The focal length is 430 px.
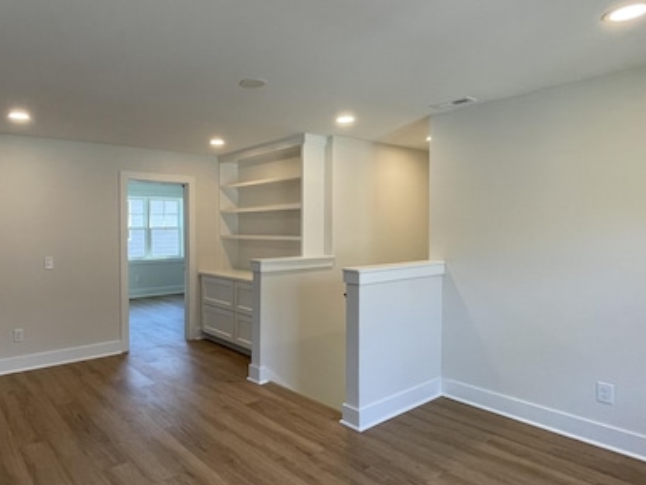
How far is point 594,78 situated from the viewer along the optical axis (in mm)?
3097

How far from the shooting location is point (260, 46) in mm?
2199

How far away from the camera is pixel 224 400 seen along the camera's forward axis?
3.41 metres

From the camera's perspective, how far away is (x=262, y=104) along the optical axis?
3.24 metres

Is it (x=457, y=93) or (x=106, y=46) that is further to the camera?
(x=457, y=93)

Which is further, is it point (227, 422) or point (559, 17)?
point (227, 422)

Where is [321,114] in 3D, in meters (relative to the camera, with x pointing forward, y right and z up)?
(3.65, -0.06, 1.06)

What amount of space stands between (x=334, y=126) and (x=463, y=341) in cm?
217

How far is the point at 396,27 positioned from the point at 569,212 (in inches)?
73.5

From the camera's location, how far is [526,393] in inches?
135

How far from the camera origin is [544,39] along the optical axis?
2.41 metres

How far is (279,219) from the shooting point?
5138 millimetres

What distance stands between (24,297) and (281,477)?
3.14 m

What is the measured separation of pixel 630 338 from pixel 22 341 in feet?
16.0

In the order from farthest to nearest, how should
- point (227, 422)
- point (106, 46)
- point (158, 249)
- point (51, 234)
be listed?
point (158, 249) → point (51, 234) → point (227, 422) → point (106, 46)

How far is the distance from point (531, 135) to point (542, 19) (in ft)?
4.30

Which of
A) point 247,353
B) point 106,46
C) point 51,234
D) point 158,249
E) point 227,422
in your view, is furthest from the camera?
point 158,249

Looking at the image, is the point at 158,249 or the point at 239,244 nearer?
the point at 239,244

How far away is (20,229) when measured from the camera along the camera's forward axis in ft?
12.4

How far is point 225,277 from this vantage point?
16.1ft

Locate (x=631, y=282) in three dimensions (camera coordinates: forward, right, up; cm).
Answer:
(302, 182, -24)

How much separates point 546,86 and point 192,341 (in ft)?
14.2

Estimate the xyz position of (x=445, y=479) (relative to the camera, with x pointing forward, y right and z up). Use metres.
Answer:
(2.56, 0.64, -1.31)
